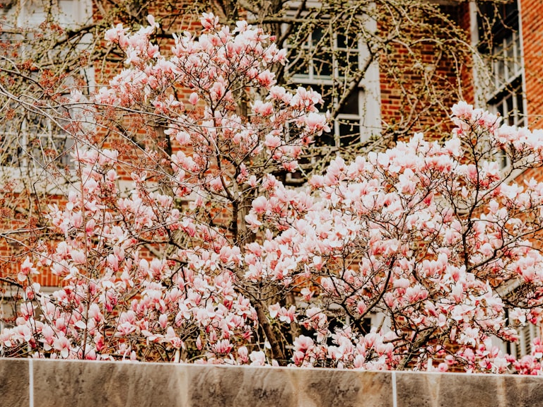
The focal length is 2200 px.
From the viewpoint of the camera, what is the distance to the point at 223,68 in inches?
766

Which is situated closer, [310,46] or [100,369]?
[100,369]

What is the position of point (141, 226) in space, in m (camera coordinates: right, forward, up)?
(-1.16, 19.51, -0.20)

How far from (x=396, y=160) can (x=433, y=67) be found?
6.28 m

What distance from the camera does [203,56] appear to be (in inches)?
763

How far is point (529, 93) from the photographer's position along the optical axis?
3000 centimetres

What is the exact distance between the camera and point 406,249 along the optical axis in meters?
18.5

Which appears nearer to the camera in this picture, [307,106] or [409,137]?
[307,106]

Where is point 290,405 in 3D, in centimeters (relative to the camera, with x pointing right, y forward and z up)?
(9, 1114, -102)

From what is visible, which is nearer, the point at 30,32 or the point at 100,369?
the point at 100,369

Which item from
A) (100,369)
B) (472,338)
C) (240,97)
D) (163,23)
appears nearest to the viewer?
(100,369)

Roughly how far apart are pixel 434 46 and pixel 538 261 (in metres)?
5.17

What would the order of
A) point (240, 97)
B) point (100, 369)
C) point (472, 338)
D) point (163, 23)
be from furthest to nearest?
1. point (163, 23)
2. point (240, 97)
3. point (472, 338)
4. point (100, 369)

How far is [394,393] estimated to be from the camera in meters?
11.3

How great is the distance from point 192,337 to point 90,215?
4.86 ft

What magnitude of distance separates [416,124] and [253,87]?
272 inches

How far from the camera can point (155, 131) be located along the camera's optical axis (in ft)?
73.1

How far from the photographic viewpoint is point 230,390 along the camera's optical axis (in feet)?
36.4

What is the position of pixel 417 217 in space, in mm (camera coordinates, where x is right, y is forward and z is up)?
(1187, 17885, -112)

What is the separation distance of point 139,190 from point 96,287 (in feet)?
4.92

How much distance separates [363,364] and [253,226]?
6.14 ft

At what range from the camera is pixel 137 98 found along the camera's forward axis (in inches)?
783

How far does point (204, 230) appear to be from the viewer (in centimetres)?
1962
